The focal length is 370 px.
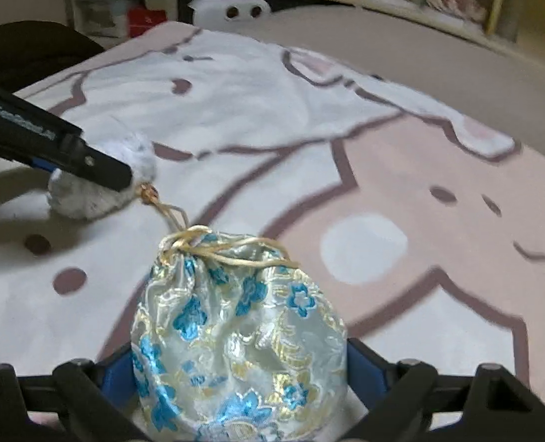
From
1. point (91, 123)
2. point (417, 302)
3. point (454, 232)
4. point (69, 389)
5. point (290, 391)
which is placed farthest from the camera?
point (91, 123)

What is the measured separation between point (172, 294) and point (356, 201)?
0.547 ft

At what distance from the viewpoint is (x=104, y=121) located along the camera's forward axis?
1.001ft

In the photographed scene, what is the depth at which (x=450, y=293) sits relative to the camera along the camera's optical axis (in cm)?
20.0

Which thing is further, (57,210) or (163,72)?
(163,72)

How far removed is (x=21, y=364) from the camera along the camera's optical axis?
142 mm

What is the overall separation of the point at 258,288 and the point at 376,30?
0.718 meters

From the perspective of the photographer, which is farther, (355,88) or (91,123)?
(355,88)

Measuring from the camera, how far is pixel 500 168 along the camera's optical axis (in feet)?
1.010

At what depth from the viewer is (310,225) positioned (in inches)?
9.11

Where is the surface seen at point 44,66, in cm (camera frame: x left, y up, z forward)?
(61.9, 44.6, 81.9)

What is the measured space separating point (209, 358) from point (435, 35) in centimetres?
85.3

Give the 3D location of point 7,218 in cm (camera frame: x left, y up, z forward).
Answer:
(18.4, 0.6, 21.0)

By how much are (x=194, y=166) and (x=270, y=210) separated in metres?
0.074

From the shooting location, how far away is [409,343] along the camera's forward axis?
0.175m

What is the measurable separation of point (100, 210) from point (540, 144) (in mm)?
537

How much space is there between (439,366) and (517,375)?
5.4 cm

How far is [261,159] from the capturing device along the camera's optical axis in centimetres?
28.1

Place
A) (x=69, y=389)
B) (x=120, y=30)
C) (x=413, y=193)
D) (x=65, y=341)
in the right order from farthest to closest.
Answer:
(x=120, y=30) > (x=413, y=193) > (x=65, y=341) > (x=69, y=389)

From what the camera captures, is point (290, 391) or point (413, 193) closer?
point (290, 391)

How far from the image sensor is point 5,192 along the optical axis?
227 mm

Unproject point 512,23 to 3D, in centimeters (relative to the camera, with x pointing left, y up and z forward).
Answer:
(-72.3, 60.7, 81.4)

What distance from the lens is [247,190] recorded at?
0.251 metres
